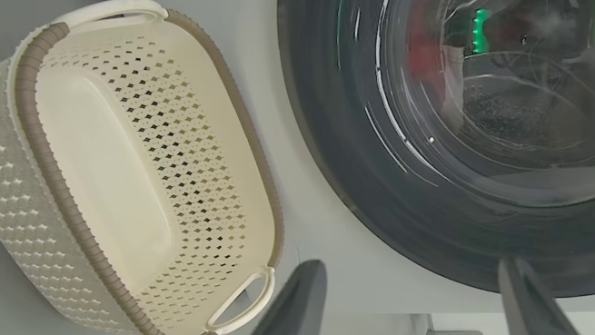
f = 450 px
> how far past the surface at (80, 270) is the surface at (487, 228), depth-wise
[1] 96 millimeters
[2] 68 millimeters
[2] 68 millimeters
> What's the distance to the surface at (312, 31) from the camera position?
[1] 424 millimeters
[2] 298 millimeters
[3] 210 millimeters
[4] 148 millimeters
[1] 424 millimeters
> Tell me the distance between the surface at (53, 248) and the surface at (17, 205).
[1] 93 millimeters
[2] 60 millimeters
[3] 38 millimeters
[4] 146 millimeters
[3] 38 millimeters
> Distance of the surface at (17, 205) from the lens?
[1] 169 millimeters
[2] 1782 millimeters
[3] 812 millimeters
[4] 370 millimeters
[4] 370 millimeters
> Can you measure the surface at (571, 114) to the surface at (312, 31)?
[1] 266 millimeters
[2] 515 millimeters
[1] 266 millimeters
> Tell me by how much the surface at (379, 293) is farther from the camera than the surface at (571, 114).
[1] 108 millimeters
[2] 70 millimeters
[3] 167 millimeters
[1] 108 millimeters
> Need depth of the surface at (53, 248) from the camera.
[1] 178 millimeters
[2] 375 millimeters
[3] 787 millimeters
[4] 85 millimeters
[2] 375 millimeters
